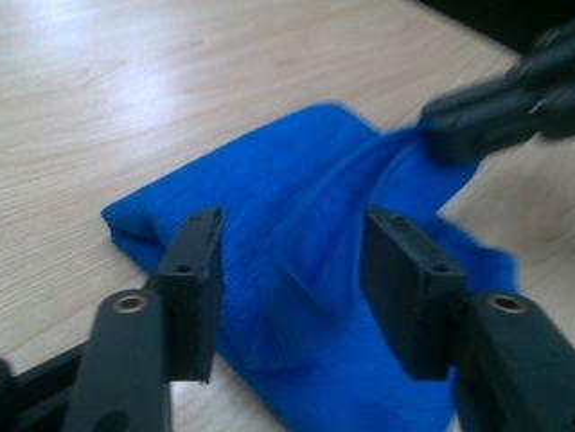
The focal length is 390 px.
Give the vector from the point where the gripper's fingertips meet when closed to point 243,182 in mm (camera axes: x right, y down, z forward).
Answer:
(-22, -24, 84)

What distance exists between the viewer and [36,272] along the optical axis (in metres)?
0.155

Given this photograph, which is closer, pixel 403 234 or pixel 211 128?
pixel 403 234

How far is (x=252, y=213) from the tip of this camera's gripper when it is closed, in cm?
7.4

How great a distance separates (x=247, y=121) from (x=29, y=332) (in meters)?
0.174

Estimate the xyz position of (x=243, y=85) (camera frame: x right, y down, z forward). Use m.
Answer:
(-0.033, -0.096, 0.284)

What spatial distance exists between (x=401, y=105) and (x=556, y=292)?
17.1 cm

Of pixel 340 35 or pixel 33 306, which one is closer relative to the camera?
pixel 33 306

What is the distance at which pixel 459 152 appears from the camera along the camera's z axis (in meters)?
0.175

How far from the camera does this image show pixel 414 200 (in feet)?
0.581

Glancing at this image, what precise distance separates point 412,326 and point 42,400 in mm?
66

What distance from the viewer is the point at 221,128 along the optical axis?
24.6cm

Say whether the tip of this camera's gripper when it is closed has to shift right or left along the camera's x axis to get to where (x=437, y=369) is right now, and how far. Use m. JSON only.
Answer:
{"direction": "right", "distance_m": 0.029}

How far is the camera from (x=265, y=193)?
0.196 meters

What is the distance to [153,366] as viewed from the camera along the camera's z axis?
5.3 cm

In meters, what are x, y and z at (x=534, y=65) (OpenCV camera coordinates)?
(0.108, -0.066, 0.181)

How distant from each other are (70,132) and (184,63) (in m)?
0.108

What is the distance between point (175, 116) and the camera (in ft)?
0.796

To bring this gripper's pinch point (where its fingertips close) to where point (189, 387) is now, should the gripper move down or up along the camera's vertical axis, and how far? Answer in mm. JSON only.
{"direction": "down", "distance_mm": 57}

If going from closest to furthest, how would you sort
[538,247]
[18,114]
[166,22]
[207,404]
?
[207,404] < [18,114] < [538,247] < [166,22]

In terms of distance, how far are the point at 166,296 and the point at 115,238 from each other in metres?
0.116

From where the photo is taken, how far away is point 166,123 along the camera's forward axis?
0.772 feet

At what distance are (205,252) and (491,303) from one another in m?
0.052

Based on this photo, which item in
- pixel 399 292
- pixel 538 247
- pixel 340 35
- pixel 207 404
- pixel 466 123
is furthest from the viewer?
pixel 340 35

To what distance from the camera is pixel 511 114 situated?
16.5 cm

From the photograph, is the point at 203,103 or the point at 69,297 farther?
the point at 203,103

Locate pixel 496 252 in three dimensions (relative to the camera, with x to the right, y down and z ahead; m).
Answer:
(0.109, 0.019, 0.213)
